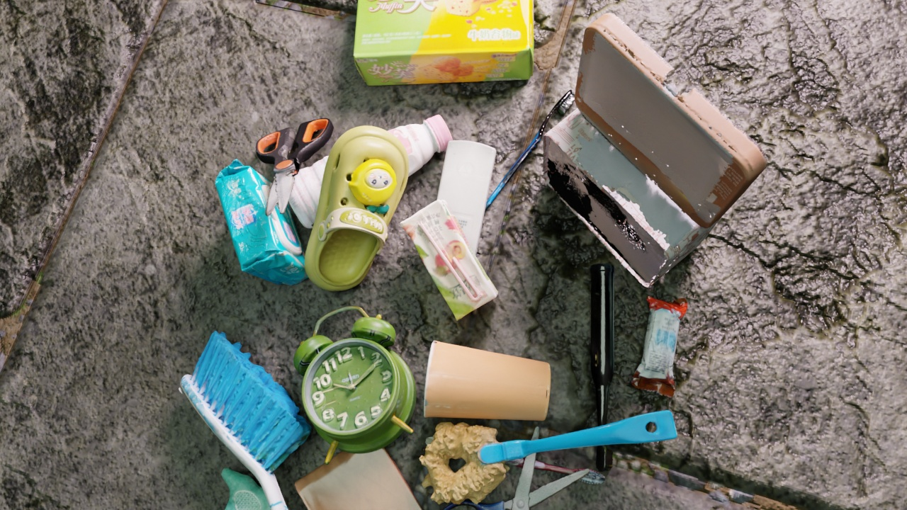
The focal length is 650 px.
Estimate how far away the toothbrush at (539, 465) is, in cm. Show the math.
Edge pixels: (428, 437), (604, 480)
Real span across the line of sight ≈ 18.6 cm
Span in pixels = √((604 - 428)² + (480 - 437)²) = 181 px
Distance = focal length × real span / span in pixels = 650 × 18.6 / 181 = 66.8 cm
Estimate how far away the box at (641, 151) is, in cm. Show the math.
Edge pixels: (585, 31), (751, 184)
Real span across the line of sight ≈ 21.1 cm
Span in pixels = √((751 - 585)² + (184 - 31)²) = 226 px
Distance = focal length × real span / span in pixels = 650 × 21.1 / 226 = 60.7 cm
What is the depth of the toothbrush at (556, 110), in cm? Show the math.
Edge pixels: (574, 92), (486, 204)
Real span across the line of sight ≈ 16.6 cm
Span in pixels = √((574 - 486)² + (204 - 92)²) = 142 px
Distance = focal length × real span / span in pixels = 650 × 16.6 / 142 = 76.0 cm
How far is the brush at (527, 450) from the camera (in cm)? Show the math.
Edge pixels: (426, 450), (676, 436)
Real span across the line of sight ≈ 23.8 cm
Span in pixels = √((676 - 426)² + (450 - 436)²) = 250 px
Distance = focal length × real span / span in pixels = 650 × 23.8 / 250 = 61.9 cm
